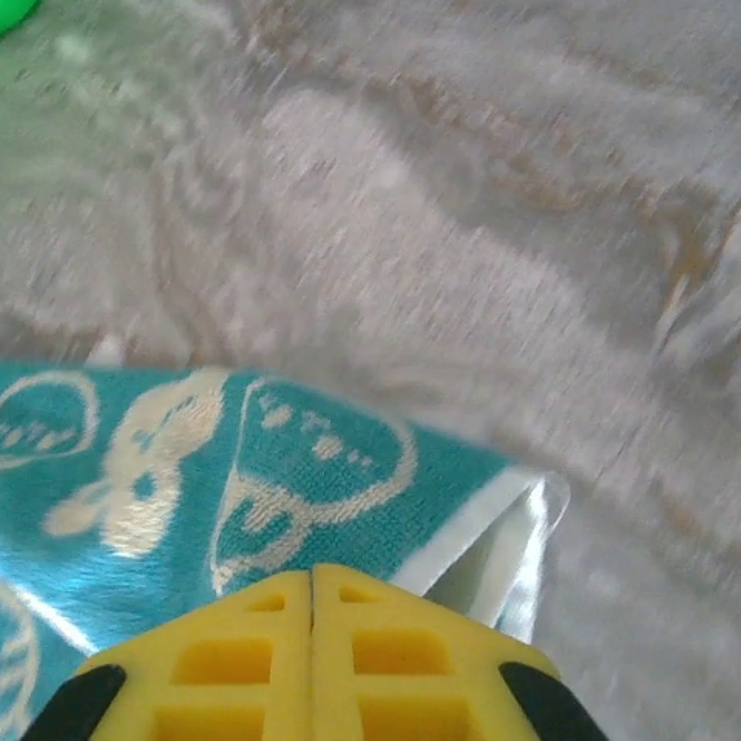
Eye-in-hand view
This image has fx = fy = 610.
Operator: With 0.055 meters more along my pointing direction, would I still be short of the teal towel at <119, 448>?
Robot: yes
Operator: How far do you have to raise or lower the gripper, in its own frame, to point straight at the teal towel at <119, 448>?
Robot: The gripper should go 0.024 meters down.
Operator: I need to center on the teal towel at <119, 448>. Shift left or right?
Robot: I'd say left.
